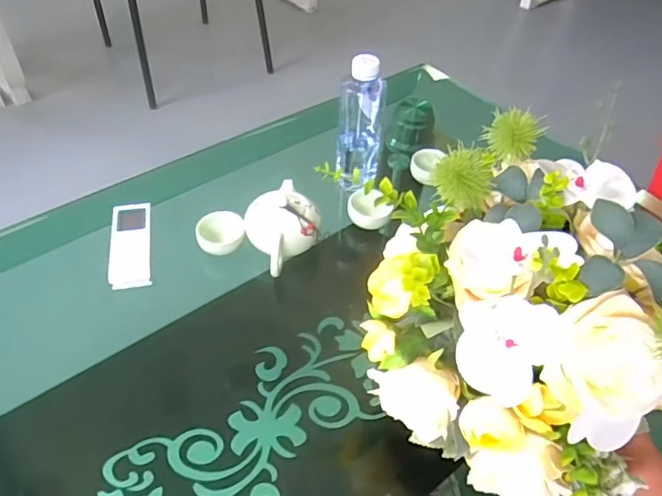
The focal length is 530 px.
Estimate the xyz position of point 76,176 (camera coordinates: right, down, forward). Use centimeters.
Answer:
(-87.5, -24.6, 183.3)

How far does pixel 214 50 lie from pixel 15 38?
713 millimetres

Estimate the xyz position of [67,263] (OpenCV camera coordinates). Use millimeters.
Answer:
(-394, 23, 799)

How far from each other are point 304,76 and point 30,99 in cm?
90.9

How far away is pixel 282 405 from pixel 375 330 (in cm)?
32.5

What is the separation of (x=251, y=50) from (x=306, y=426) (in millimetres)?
1690

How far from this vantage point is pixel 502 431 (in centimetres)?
36.6

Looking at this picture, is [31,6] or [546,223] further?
[31,6]

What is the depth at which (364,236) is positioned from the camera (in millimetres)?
717

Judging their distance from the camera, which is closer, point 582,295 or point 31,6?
point 582,295

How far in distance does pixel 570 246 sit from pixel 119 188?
569 millimetres

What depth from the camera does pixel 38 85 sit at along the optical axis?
175.0cm

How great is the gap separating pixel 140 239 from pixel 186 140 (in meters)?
1.299

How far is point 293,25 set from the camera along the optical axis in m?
2.353

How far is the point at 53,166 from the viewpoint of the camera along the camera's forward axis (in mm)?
1812

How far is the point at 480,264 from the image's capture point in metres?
0.395

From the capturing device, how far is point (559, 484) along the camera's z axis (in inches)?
14.80

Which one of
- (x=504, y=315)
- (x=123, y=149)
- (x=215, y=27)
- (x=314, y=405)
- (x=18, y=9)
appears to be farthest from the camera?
(x=215, y=27)

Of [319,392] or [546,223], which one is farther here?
[319,392]

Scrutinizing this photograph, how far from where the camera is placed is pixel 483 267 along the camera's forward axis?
1.292ft

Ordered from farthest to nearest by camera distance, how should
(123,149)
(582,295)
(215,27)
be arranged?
(215,27) > (123,149) > (582,295)

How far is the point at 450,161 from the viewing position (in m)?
0.379

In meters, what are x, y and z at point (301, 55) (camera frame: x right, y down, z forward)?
(-0.114, -0.740, 2.051)
